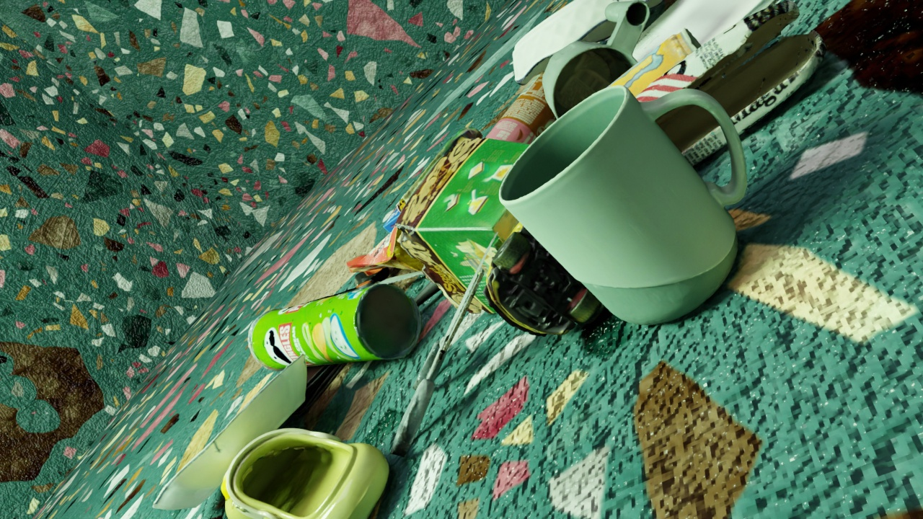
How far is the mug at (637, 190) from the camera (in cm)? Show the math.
Edge pixels: (559, 117), (724, 281)
Actual size across the view ≈ 12.1 cm
Size in pixels = √((724 − 559)² + (281 − 117)²) = 233 px
Focal length ≈ 660 px
Distance = focal length × actual size / size in pixels = 660 × 12.1 / 233 = 34.3 cm
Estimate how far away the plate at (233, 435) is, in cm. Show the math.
Edge pixels: (157, 509), (304, 363)
Actual size across the view ≈ 20.3 cm
Size in pixels = √((304 − 157)² + (509 − 363)²) = 207 px
Distance = focal length × actual size / size in pixels = 660 × 20.3 / 207 = 64.7 cm
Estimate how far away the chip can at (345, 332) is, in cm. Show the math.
Edge pixels: (248, 333), (421, 318)
Actual size across the view ≈ 17.7 cm
Size in pixels = √((421 − 248)² + (333 − 318)²) = 174 px
Distance = focal length × actual size / size in pixels = 660 × 17.7 / 174 = 67.1 cm
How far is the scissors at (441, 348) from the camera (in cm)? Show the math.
Edge pixels: (495, 233), (401, 456)
Actual size across the view ≈ 16.4 cm
Size in pixels = √((495 − 401)² + (456 − 233)²) = 242 px
Distance = focal length × actual size / size in pixels = 660 × 16.4 / 242 = 44.7 cm
